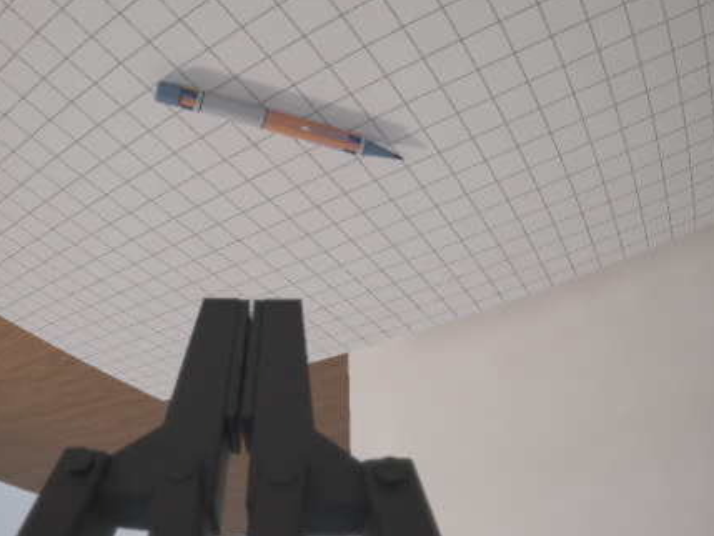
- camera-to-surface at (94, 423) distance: 2363 millimetres
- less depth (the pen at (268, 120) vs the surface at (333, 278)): the pen at (268, 120)
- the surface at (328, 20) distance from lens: 175 millimetres
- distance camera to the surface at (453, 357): 701 millimetres
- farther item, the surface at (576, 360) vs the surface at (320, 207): the surface at (576, 360)
